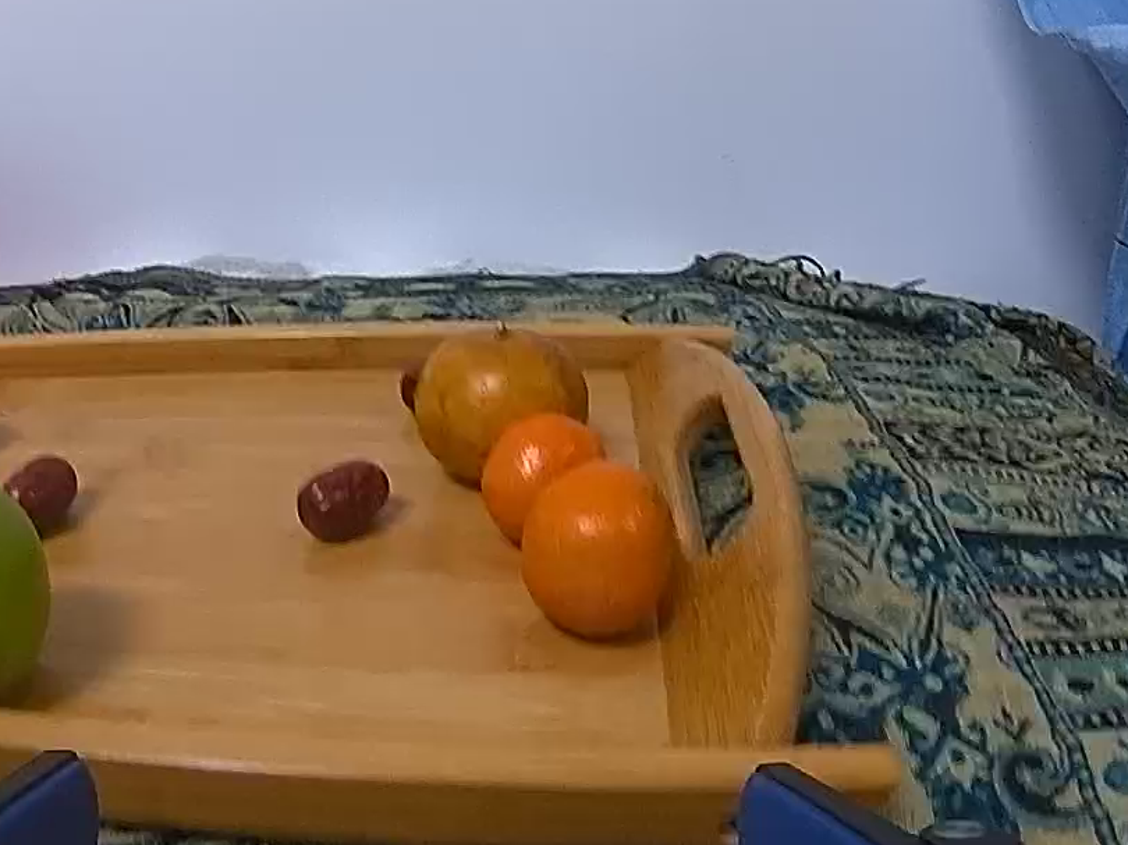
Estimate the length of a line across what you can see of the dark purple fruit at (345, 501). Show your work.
Physical size ≈ 2.8 cm
Opposite edges: (302, 523), (388, 480)
Apparent size = √((388 - 302)² + (523 - 480)²) = 96 px
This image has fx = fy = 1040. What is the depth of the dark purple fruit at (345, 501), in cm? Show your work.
Distance = focal length × physical size / apparent size = 1040 × 2.8 / 96 = 30.3 cm
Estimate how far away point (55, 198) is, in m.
0.726
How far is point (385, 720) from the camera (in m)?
0.239
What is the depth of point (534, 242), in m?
0.699
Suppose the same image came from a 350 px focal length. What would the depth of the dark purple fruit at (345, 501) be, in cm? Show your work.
Distance = focal length × physical size / apparent size = 350 × 2.8 / 96 = 10.2 cm
